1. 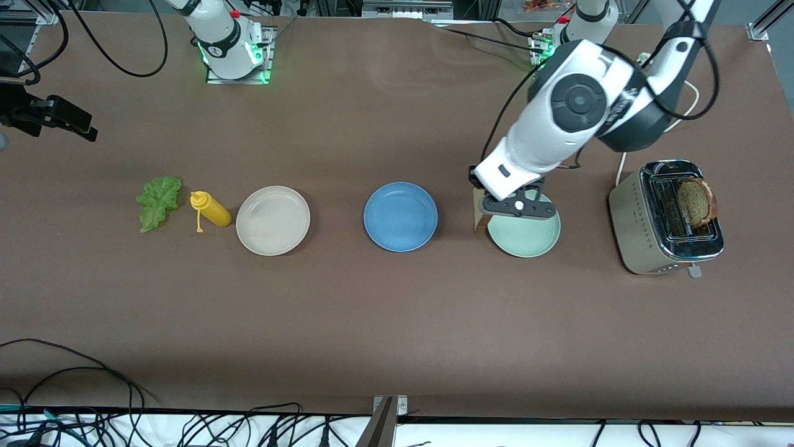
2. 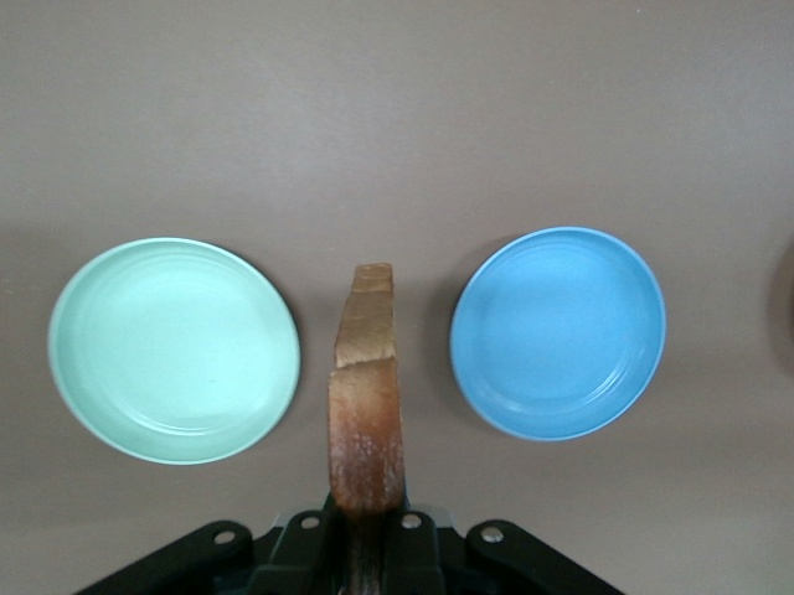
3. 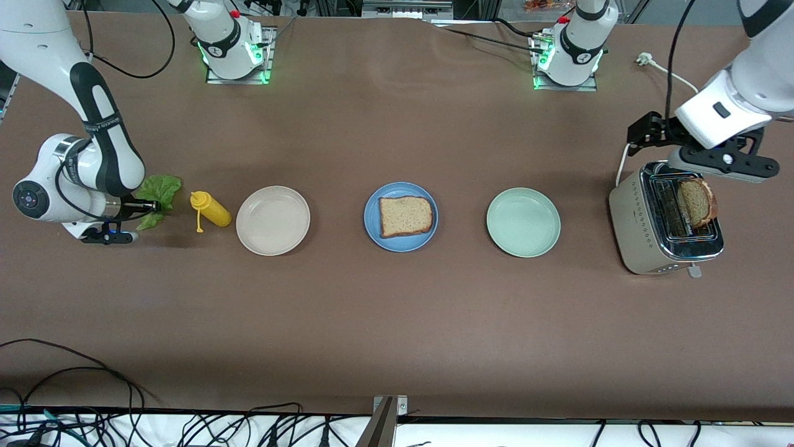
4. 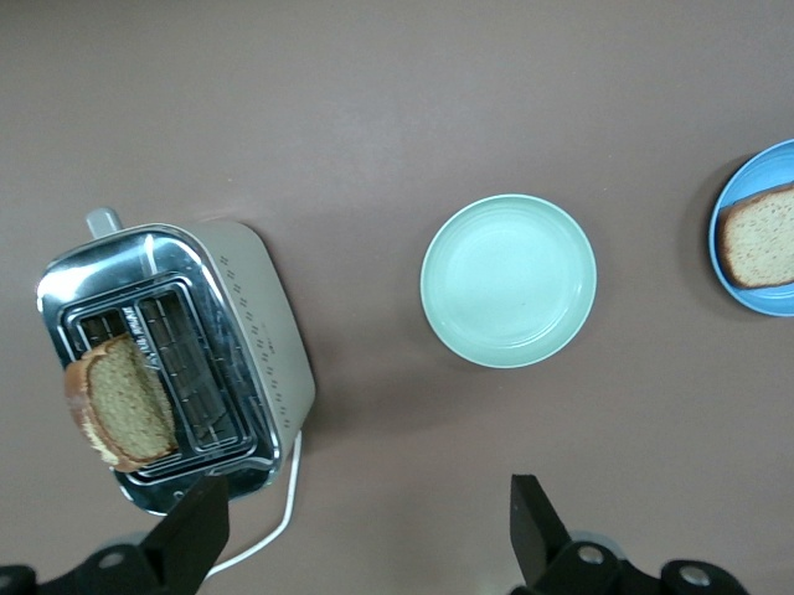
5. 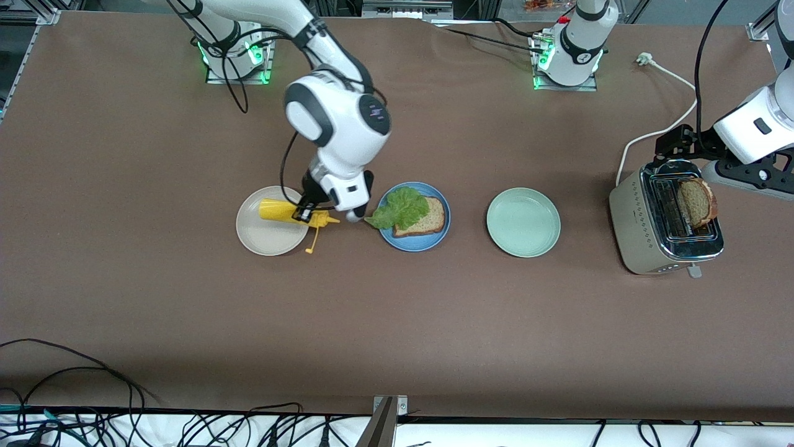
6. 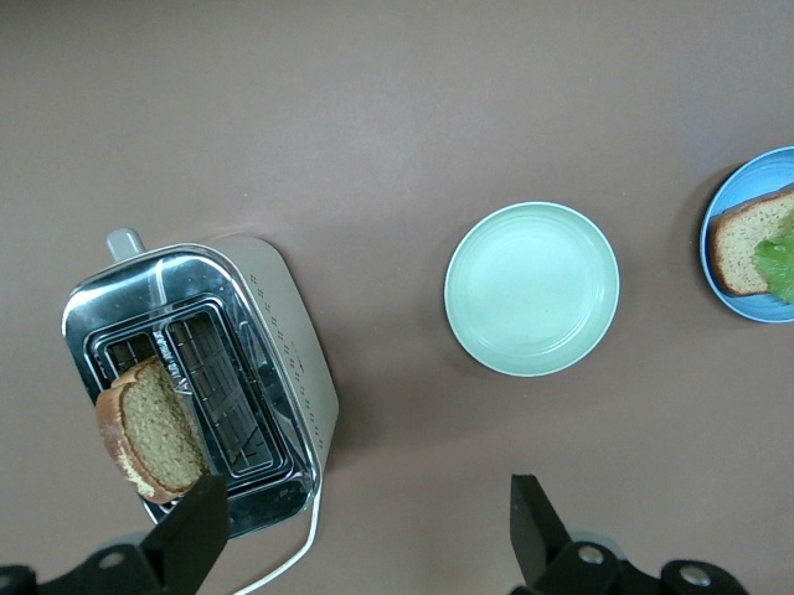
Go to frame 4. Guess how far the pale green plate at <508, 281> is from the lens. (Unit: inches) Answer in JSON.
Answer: {"answer_in": 22.0}
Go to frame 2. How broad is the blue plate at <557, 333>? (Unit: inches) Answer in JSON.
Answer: {"answer_in": 7.9}
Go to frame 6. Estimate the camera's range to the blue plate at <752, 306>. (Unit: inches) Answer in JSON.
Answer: {"answer_in": 22.1}
